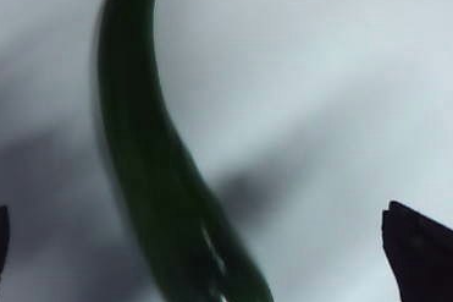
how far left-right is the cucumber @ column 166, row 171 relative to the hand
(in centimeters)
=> 1.0 cm left
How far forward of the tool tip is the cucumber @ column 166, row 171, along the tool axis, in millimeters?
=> 45 mm
